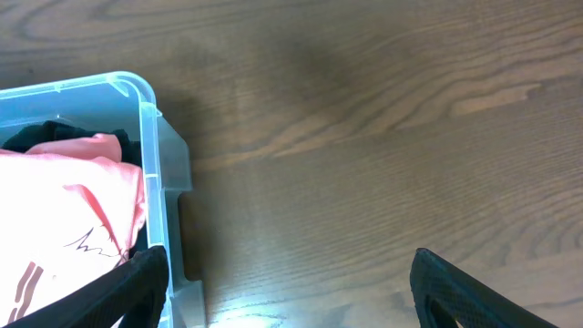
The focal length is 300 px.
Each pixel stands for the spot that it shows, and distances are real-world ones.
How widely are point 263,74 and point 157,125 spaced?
18.3 centimetres

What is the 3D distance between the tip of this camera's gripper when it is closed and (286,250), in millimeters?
254

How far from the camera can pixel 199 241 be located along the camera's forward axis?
0.343 m

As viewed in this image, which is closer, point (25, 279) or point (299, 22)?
point (25, 279)

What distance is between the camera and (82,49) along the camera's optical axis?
15.31 inches

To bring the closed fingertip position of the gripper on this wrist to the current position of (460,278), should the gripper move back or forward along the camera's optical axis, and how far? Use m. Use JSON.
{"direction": "back", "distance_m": 0.022}

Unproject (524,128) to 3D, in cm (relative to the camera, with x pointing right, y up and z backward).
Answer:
(28.8, 4.2, -35.8)

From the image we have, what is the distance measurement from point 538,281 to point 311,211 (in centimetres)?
26.4

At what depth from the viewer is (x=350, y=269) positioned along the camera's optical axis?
1.097 feet

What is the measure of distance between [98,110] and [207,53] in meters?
0.168

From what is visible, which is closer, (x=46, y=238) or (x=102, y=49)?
(x=46, y=238)

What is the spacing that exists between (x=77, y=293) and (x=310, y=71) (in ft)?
1.159

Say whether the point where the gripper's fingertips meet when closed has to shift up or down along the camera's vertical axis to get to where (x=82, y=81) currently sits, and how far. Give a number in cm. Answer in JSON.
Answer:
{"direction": "up", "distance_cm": 9.9}

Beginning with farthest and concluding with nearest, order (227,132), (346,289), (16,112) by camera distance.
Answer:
(227,132) → (346,289) → (16,112)

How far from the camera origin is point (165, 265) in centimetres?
9.6

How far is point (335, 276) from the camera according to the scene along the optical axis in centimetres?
33.4

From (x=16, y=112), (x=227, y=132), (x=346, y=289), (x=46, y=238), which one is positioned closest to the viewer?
(x=46, y=238)

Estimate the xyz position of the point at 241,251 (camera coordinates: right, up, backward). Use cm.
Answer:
(-5.4, -10.2, -34.1)

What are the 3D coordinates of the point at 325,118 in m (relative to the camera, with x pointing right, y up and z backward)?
(0.045, 0.054, -0.365)

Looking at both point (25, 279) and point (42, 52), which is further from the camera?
point (42, 52)

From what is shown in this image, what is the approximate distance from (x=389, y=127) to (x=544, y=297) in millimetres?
253

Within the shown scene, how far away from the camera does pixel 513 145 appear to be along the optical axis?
35.4 cm

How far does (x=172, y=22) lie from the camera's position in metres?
0.393

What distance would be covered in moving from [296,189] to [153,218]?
174mm

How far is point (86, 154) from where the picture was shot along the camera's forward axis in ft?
0.705

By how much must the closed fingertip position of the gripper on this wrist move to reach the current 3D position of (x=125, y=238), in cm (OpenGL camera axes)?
(-11.7, -1.9, -11.5)

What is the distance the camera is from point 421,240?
33.8cm
